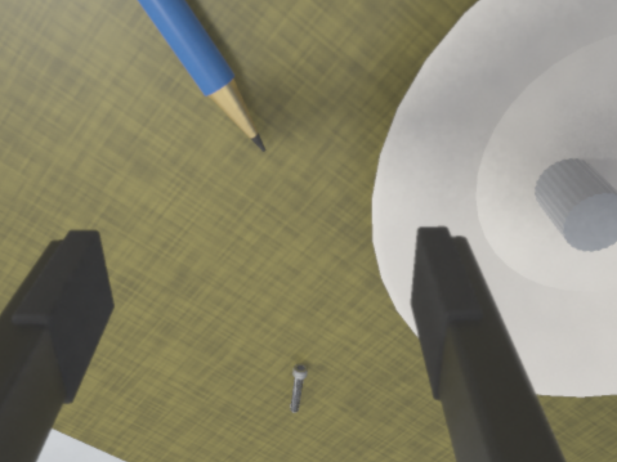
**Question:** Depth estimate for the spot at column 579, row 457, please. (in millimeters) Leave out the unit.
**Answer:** 299

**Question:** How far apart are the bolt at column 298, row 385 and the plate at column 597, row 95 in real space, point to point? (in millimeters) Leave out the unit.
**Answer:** 161

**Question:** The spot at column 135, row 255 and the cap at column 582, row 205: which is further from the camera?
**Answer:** spot at column 135, row 255

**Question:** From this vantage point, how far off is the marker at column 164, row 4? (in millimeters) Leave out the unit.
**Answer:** 168

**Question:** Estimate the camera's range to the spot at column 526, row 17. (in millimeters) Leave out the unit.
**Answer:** 170

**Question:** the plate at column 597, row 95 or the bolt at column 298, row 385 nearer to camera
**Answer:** plate

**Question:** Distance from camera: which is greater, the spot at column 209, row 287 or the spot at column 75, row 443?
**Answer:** spot at column 75, row 443

